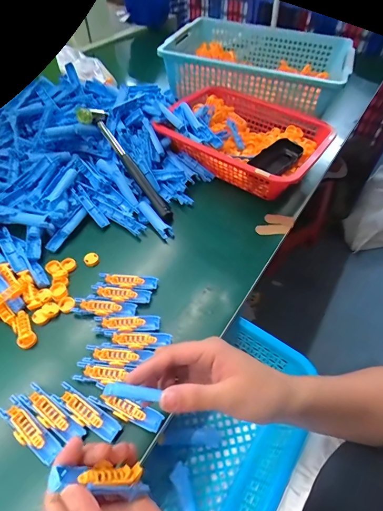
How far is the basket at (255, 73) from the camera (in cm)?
62.2
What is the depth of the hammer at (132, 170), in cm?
48.2
